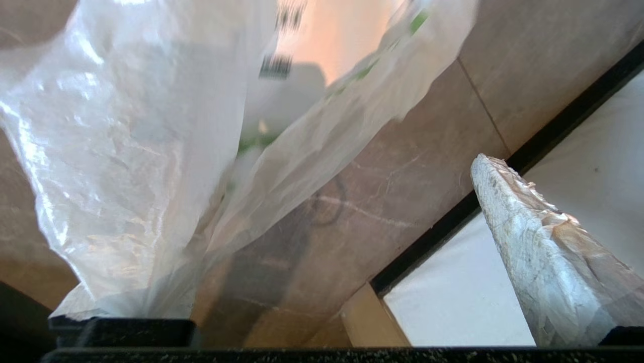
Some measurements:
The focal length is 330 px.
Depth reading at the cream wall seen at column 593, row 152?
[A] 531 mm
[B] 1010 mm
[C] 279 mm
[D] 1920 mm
A
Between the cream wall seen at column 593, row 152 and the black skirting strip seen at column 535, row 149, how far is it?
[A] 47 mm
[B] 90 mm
B
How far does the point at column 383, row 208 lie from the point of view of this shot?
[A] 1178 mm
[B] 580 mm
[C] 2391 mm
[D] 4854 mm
B
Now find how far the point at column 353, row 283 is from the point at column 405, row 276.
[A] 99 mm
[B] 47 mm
A
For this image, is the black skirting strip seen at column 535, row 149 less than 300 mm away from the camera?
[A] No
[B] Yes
A
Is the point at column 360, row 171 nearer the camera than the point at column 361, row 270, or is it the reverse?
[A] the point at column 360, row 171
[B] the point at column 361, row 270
A
